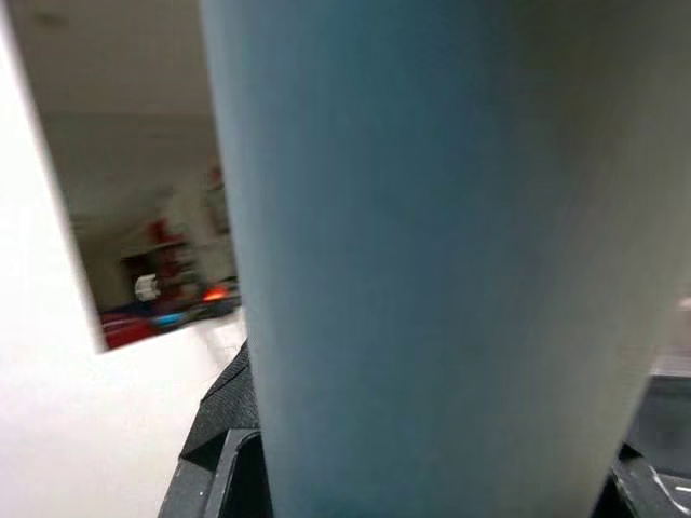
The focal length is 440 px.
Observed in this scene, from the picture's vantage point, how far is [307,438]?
2.34 inches

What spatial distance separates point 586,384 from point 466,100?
37 mm

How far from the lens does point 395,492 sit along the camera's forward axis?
0.06 meters

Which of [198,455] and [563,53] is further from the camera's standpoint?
[198,455]

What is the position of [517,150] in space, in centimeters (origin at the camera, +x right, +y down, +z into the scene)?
(1.8, -1.1, 4.5)

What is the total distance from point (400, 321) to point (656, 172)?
0.03 m

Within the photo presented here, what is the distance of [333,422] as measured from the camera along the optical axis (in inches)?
2.20

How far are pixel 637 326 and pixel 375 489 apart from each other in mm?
39

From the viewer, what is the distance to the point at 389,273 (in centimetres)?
4.8

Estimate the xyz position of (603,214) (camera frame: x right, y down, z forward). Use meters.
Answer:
(0.029, -0.005, 0.048)

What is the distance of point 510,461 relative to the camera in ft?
0.18

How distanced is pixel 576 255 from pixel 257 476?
0.185ft

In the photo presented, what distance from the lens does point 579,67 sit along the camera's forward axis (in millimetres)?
40

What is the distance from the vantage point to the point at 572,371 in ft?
0.17

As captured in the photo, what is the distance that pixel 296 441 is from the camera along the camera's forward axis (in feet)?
0.20

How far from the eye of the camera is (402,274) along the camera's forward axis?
4.7 cm

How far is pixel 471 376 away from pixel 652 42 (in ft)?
0.12

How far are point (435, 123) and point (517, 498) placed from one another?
51 millimetres

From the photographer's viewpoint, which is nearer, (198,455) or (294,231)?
(294,231)

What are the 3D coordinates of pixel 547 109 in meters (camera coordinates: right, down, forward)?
(0.019, -0.014, 0.042)
